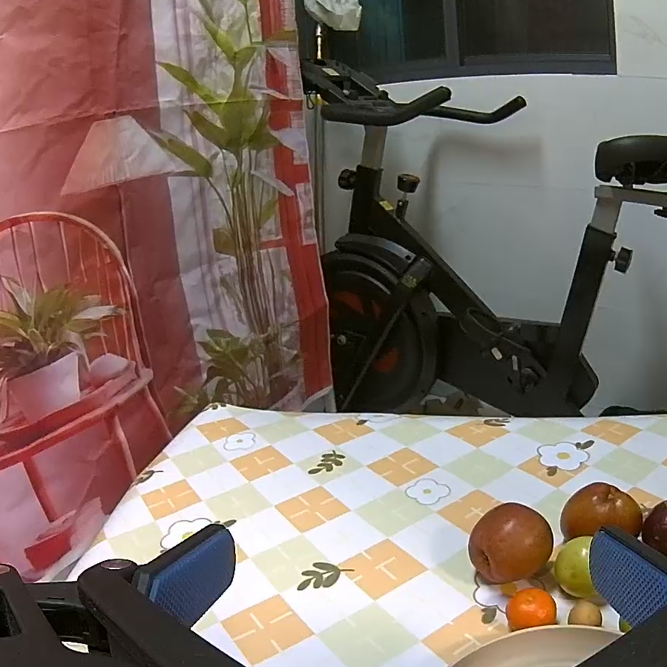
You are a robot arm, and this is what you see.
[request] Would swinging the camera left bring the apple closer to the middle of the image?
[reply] no
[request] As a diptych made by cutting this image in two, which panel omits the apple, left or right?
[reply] left
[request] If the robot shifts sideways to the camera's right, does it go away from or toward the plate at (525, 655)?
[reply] toward
